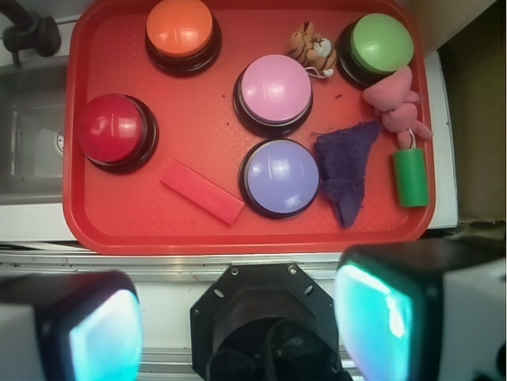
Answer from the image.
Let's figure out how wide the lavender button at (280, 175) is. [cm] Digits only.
7.6

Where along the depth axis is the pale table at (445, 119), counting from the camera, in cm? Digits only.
29.1

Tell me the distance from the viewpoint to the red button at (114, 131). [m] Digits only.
0.255

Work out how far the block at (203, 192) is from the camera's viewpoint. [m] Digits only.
0.275

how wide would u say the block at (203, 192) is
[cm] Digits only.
2.7

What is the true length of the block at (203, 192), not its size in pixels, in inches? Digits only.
3.5

